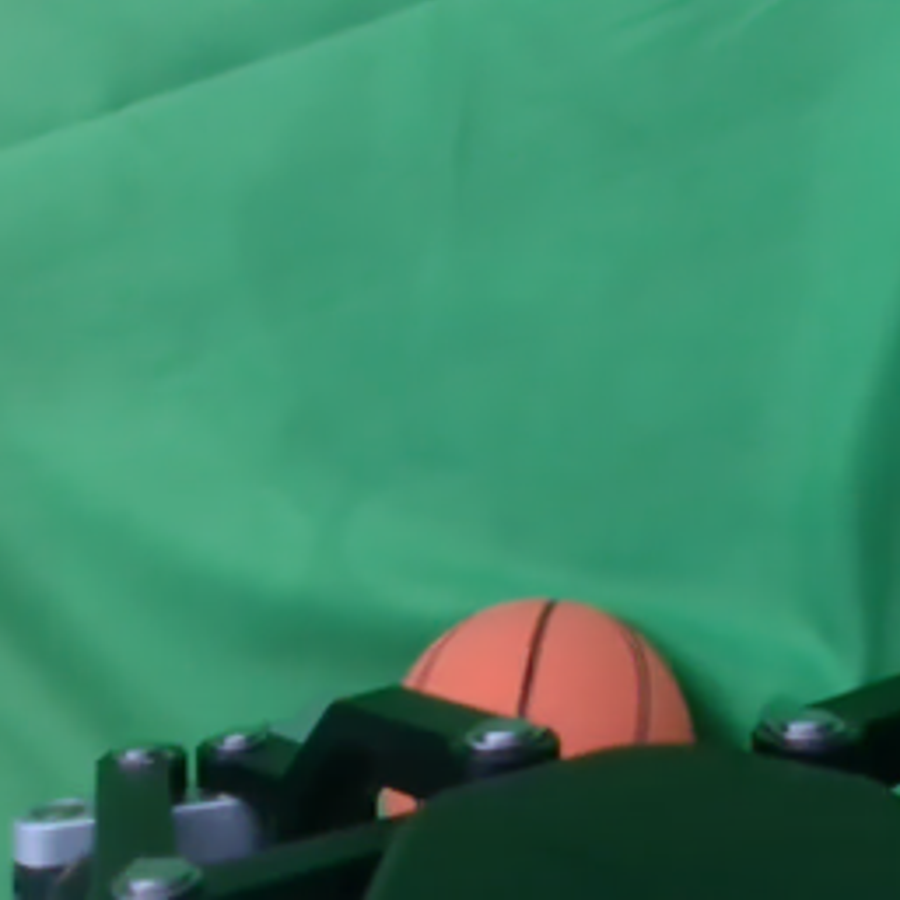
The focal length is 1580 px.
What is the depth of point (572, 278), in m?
0.34
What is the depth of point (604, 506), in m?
0.34
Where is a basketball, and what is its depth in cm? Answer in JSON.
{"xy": [551, 667], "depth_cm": 29.4}
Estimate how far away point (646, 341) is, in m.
0.34
